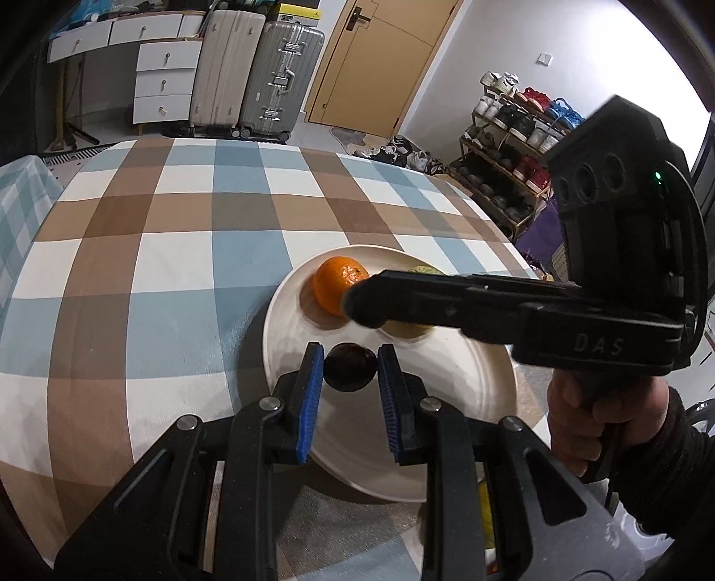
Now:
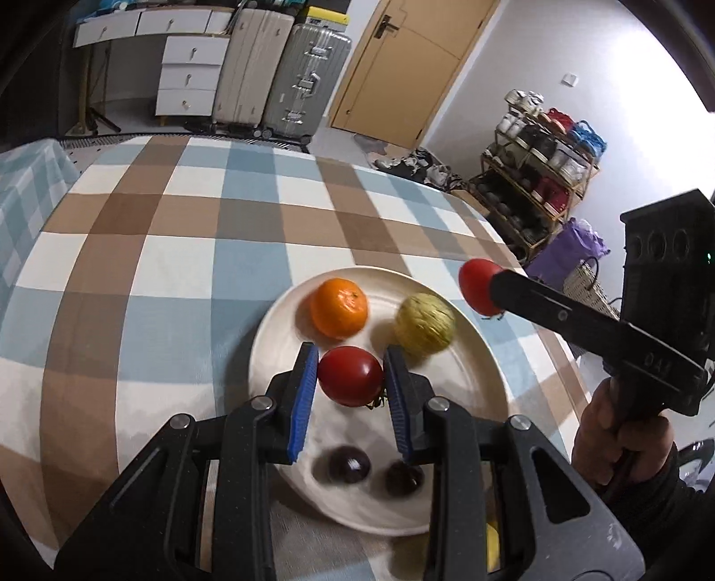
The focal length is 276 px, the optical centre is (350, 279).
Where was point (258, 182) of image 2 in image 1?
[247, 175]
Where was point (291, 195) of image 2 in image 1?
[281, 186]
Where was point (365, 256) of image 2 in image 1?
[359, 237]
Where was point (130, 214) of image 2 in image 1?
[123, 215]
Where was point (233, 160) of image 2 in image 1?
[219, 156]
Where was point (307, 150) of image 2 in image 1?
[288, 145]
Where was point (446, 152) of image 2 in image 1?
[424, 138]
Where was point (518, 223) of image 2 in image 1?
[502, 203]
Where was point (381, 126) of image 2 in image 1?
[358, 117]
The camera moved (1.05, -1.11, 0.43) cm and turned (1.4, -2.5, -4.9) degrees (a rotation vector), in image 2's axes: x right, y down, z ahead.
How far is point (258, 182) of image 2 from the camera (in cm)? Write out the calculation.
Match in image 1: (247, 175)
Lens distortion: too large to triangulate
Depth by eye ≈ 30.1 cm
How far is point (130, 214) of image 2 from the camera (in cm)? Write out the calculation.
Match in image 1: (123, 215)
Lens distortion: too large to triangulate
Depth by eye ≈ 19.5 cm
